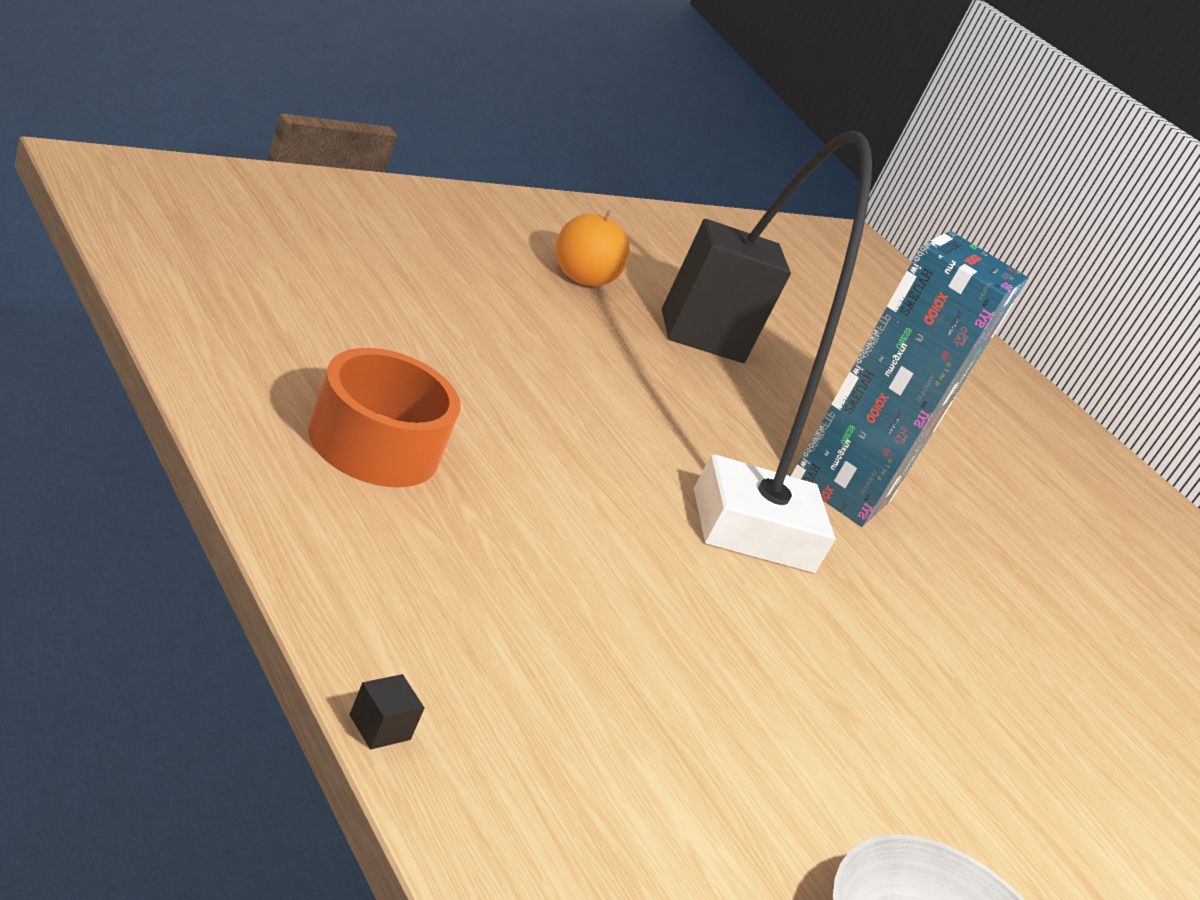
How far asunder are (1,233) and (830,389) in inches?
73.41

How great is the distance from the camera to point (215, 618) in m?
1.99

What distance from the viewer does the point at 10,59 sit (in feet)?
10.33

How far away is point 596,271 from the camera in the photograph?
1247mm

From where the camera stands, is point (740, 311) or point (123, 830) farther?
point (123, 830)

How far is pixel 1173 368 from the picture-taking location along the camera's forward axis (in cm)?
141.8

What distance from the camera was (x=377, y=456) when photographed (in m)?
0.90

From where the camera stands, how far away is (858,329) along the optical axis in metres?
1.44

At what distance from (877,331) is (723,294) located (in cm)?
20.5

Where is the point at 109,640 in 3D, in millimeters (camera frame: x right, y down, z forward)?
(-662, 257, 1883)

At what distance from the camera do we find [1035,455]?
1.35 meters

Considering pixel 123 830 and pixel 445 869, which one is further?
pixel 123 830

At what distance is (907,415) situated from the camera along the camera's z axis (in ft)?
3.50

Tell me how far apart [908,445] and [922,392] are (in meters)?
0.04

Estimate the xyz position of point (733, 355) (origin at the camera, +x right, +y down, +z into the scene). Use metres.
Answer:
(0.121, -0.086, 1.266)

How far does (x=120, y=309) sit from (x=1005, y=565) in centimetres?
72.0

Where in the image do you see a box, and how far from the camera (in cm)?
(908, 374), 105.5 cm

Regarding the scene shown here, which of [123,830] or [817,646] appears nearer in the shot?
[817,646]
